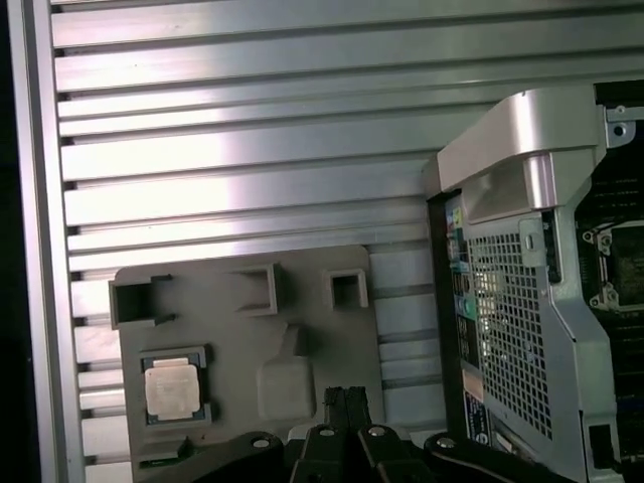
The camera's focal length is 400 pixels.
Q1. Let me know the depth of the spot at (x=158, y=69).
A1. approx. 13.8 inches

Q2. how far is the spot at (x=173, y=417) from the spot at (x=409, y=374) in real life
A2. approx. 7.9 inches

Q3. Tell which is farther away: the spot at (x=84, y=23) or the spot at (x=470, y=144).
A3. the spot at (x=84, y=23)

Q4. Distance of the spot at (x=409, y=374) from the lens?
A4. approx. 13.7 inches

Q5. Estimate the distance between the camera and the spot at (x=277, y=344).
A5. approx. 13.4 inches

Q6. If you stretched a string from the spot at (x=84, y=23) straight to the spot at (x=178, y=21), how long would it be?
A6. approx. 3.3 inches

